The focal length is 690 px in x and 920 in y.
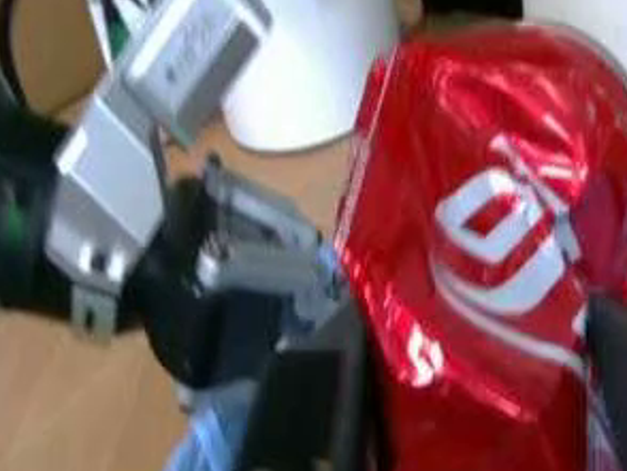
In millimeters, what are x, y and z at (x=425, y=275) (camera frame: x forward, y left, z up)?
(119, -20, -5)

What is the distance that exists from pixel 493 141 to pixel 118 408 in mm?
870

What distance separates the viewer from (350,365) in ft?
0.367

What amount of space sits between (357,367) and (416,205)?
2.5cm

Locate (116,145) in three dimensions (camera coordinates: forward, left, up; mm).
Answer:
(222, 58, 20)

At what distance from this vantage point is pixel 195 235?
22.4cm

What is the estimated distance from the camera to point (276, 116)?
1230 mm

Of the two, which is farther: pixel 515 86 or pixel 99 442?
pixel 99 442

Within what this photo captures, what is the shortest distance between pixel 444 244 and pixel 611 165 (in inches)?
1.34

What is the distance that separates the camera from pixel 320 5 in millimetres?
1146

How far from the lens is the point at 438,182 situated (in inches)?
4.84

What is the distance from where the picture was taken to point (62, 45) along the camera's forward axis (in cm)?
164.4

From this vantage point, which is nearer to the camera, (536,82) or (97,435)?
(536,82)

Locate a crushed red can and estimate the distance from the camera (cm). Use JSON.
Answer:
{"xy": [485, 397], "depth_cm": 11.1}

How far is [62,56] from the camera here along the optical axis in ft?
5.410

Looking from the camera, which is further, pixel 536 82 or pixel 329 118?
pixel 329 118

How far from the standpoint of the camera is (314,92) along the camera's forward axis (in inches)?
47.33

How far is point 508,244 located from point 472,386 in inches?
0.80
